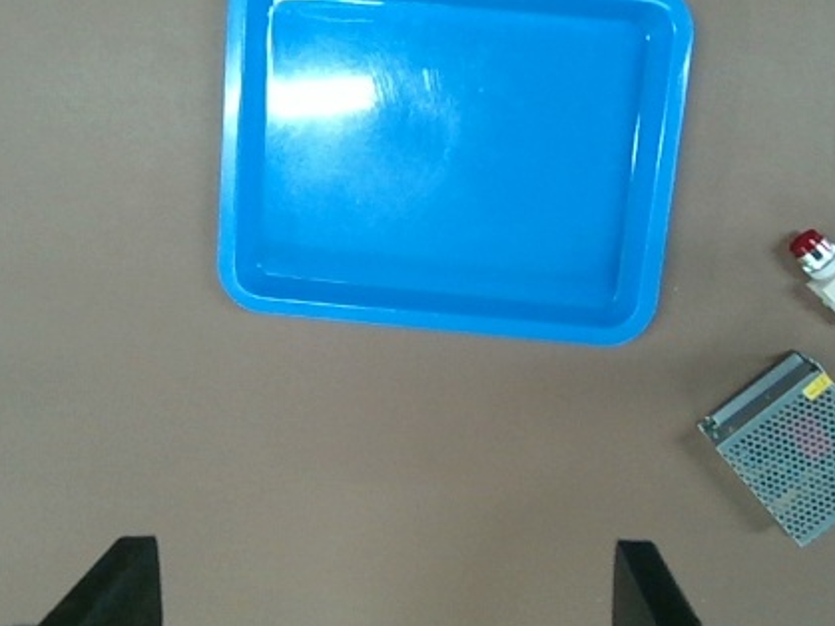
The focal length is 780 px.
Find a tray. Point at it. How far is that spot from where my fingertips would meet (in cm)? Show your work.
Where the fingertips would meet: at (386, 583), depth ≈ 16.4 cm
Tray: at (449, 154), depth ≈ 59.4 cm
Ahead = object depth - fingertip depth = 59.4 - 16.4 = 43.0 cm
Right of the fingertips ≈ 2.2 cm
Down from the fingertips ≈ -16.7 cm
Total distance = sqrt(ahead^2 + right^2 + down^2) = sqrt(43.0^2 + 2.2^2 + (-16.7)^2) = 46.2 cm
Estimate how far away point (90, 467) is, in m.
0.650
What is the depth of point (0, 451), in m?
0.650
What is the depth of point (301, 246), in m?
0.611
